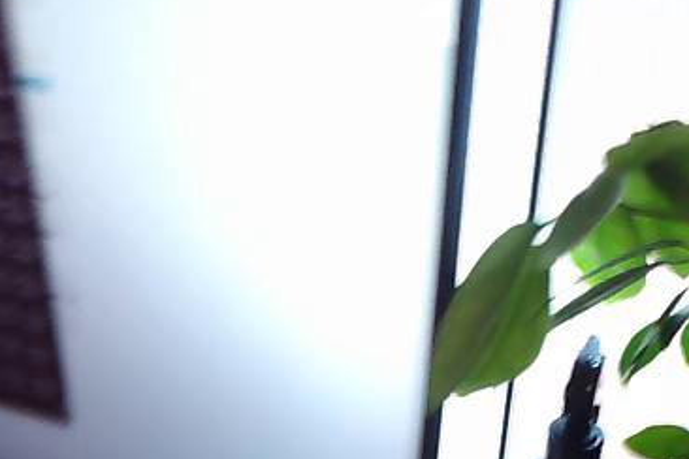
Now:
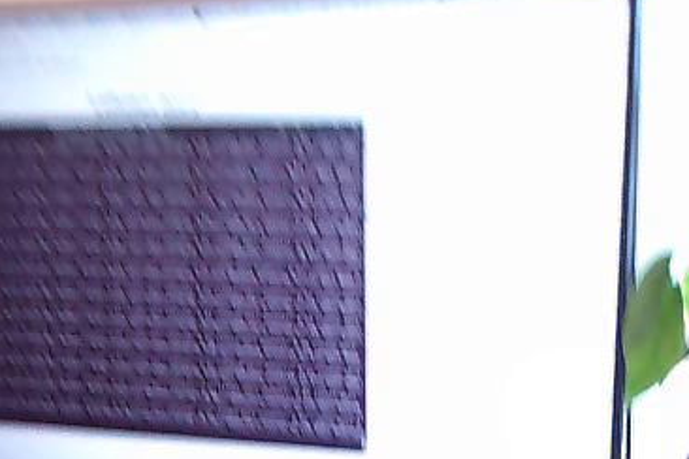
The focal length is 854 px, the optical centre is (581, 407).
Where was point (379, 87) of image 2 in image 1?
out of view
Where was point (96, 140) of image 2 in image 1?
out of view
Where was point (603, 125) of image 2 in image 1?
[430, 26]
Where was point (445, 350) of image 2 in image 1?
[179, 322]
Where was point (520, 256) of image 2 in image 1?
[289, 214]
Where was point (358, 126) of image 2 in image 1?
out of view
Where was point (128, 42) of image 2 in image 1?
out of view
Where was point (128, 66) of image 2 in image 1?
out of view
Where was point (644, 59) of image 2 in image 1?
out of view
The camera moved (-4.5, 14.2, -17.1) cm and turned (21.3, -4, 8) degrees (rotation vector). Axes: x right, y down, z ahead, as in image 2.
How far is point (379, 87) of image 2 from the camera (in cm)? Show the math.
Same point in image 1: out of view, so can't triangulate
Estimated depth ≈ 47.6 cm
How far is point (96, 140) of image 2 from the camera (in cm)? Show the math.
Same point in image 1: out of view, so can't triangulate
Estimated depth ≈ 52.5 cm
